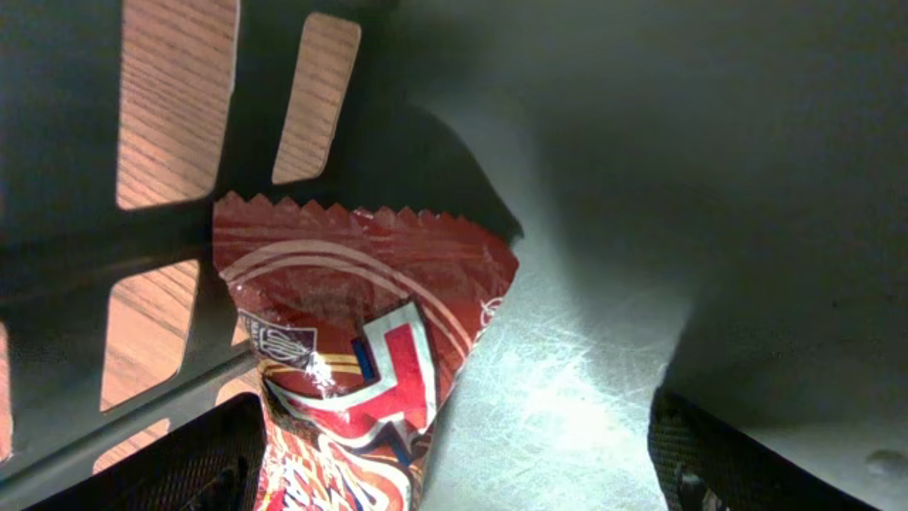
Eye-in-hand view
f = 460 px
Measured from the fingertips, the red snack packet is 0.037 m away.
